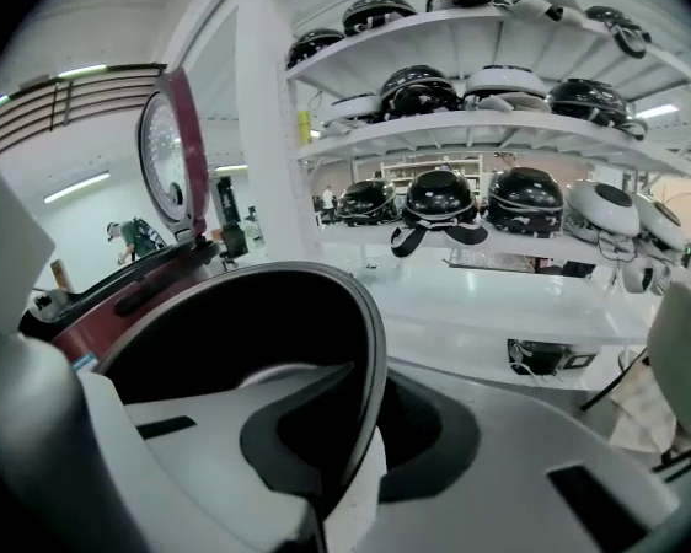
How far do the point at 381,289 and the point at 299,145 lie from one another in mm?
932

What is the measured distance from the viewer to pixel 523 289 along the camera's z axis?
2.685ft

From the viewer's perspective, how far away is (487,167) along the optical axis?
3741 mm

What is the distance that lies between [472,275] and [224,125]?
418.1 cm

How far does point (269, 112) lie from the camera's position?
2.325 ft

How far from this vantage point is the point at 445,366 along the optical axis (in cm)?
97.7

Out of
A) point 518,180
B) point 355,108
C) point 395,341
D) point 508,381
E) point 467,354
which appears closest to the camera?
point 518,180

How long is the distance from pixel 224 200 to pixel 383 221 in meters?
6.376

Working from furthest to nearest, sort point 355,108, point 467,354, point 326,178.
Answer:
point 326,178 > point 467,354 > point 355,108

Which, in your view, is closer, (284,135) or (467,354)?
(284,135)

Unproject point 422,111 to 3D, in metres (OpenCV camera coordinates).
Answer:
(0.252, -0.569, 0.477)

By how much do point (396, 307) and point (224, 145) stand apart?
17.480ft

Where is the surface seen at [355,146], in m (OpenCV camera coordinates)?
(0.040, -0.599, 0.753)

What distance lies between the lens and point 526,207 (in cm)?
45.6

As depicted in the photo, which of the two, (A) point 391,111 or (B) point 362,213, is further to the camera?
(B) point 362,213

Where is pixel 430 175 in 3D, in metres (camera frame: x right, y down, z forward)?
(0.379, -0.460, 0.722)

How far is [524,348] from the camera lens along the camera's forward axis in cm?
68.7

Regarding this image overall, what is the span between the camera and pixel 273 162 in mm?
835

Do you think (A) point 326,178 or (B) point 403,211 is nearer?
(B) point 403,211

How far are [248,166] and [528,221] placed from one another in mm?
1296

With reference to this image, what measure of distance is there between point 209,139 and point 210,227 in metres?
1.962

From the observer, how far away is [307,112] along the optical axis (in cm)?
72.6

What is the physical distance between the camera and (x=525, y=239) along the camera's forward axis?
0.500 m
